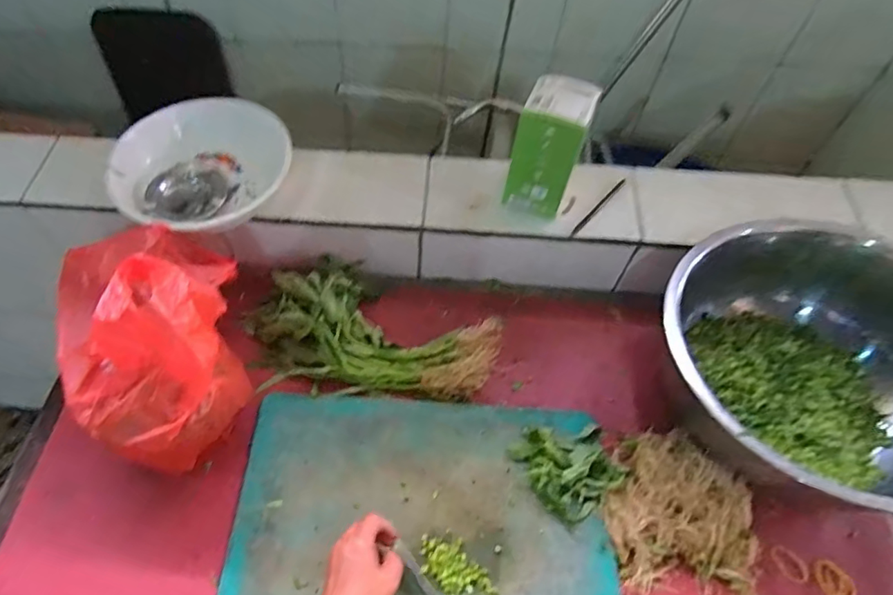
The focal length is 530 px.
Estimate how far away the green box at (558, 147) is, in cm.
71.1
